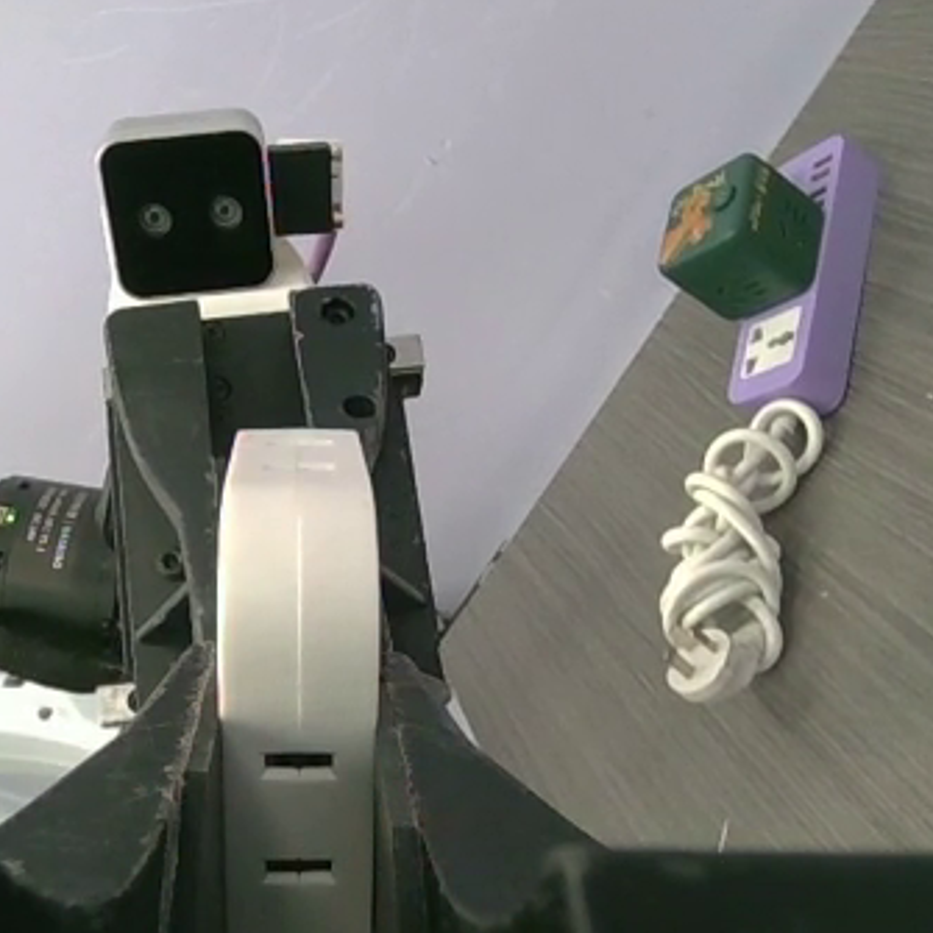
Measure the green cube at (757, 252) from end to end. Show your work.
Actual size ~ 8.1 cm
Opposite edges: (681, 193), (804, 289)
Size in pixels = sqrt((804 - 681)**2 + (289 - 193)**2) = 156 px
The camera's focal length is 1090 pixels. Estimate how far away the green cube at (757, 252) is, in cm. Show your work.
Distance = focal length * actual size / size in pixels = 1090 * 8.1 / 156 = 56.6 cm
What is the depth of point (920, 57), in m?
0.592
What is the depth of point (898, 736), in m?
0.439
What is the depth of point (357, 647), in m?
0.111
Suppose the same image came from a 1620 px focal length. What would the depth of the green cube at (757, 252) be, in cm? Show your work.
Distance = focal length * actual size / size in pixels = 1620 * 8.1 / 156 = 84.1 cm
